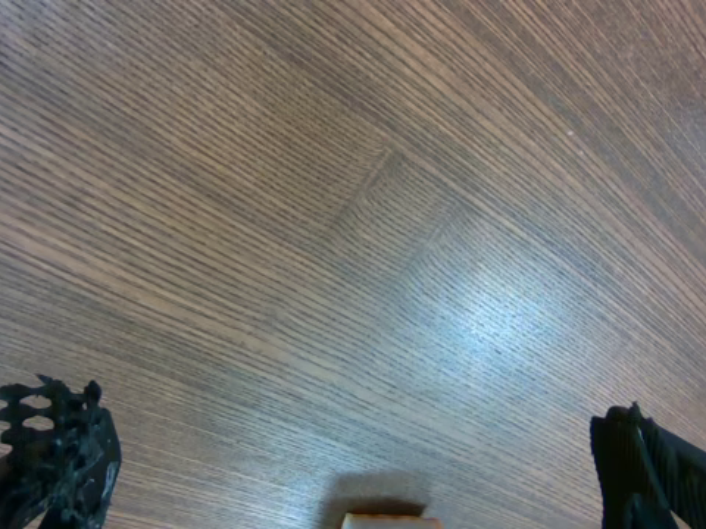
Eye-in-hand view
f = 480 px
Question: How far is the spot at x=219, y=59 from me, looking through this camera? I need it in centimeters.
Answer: 14.7 cm

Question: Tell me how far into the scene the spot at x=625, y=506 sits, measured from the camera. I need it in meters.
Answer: 0.084 m

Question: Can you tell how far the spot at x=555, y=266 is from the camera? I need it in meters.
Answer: 0.213 m

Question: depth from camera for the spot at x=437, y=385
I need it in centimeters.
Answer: 21.9 cm

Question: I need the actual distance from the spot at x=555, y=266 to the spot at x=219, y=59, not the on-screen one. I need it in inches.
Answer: 6.3 in

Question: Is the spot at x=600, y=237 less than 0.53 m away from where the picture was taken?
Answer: yes

